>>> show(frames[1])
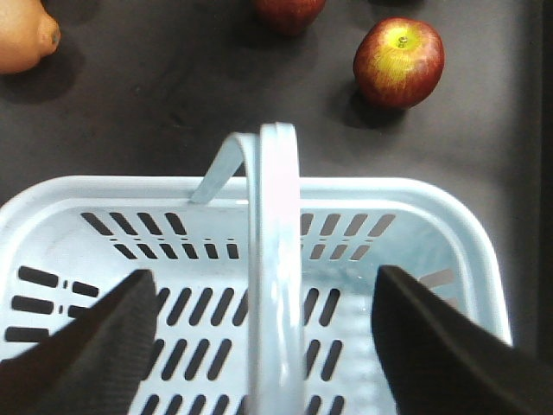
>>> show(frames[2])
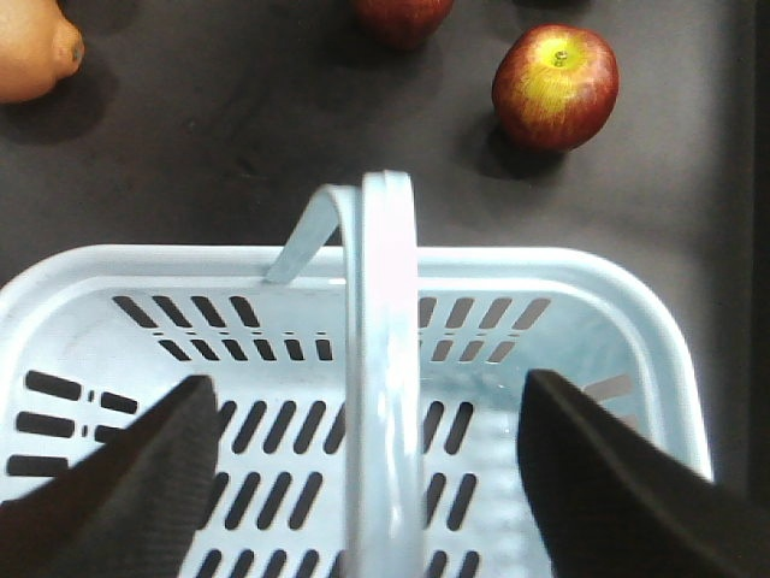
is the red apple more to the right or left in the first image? right
